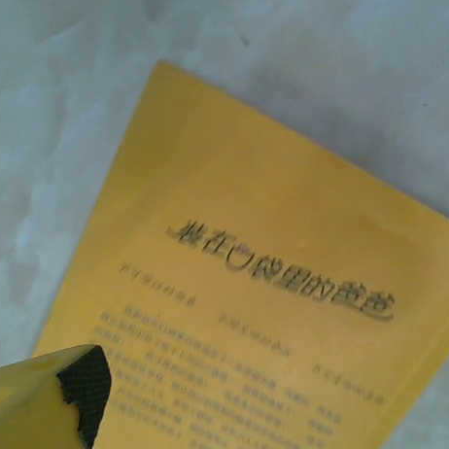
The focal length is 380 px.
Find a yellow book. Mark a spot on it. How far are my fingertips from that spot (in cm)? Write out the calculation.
Where the fingertips would meet: at (283, 364), depth ≈ 9.3 cm
Yellow book: at (262, 225), depth ≈ 13.7 cm
Ahead = object depth − fingertip depth = 13.7 − 9.3 = 4.4 cm
Right of the fingertips ≈ -0.7 cm
Down from the fingertips ≈ -3.3 cm
Distance = √(ahead² + right² + down²) = √(4.4² + (-0.7)² + (-3.3)²) = 5.5 cm
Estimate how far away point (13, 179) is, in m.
0.16
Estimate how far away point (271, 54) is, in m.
0.14
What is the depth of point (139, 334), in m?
0.15
